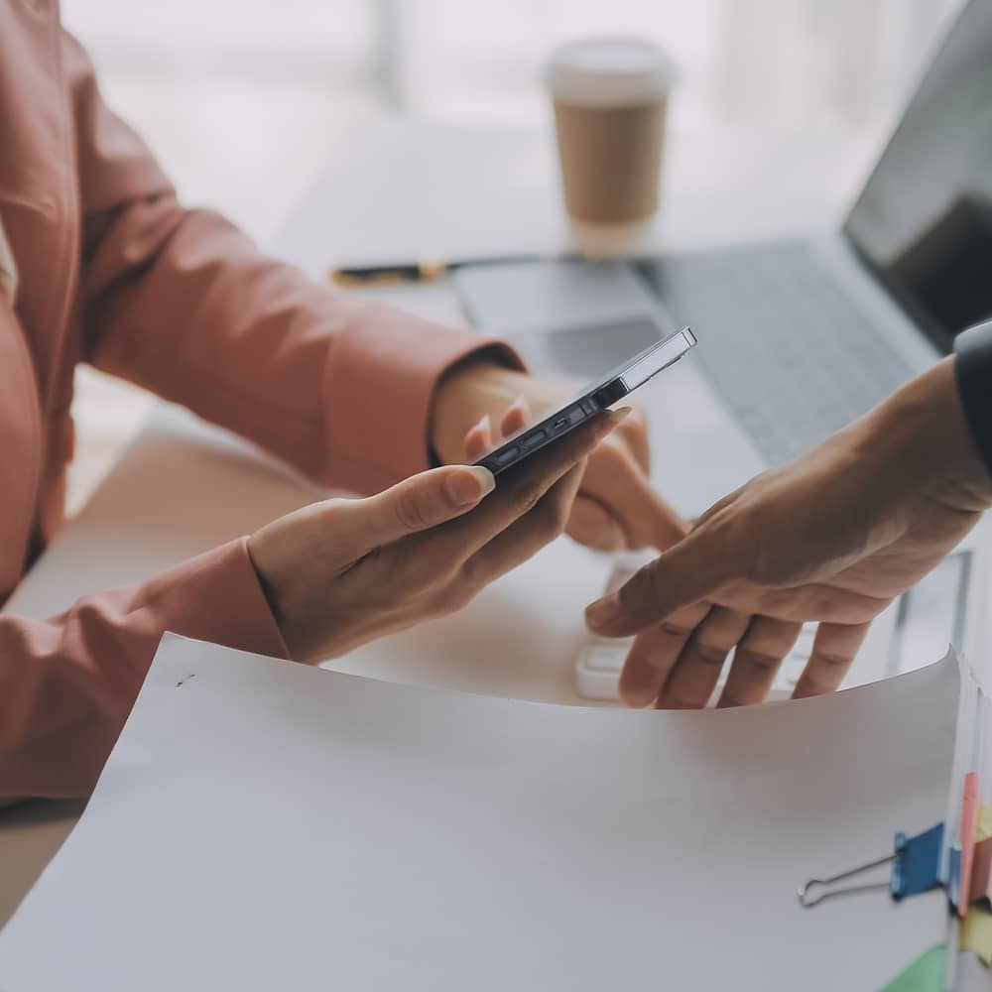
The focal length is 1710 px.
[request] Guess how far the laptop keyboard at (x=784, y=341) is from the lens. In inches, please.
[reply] Estimated at 46.9 in.
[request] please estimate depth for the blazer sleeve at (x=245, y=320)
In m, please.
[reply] 1.127 m, roughly.
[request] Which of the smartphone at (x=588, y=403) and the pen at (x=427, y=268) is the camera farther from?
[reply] It would be the pen.
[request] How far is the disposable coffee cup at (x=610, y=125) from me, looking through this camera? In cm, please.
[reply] It's roughly 127.9 cm from the lens.
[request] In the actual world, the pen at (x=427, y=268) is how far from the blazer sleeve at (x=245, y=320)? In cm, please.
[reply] roughly 20.1 cm
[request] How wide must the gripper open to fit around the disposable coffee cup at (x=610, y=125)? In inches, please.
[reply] Best guess: 3.2 in.
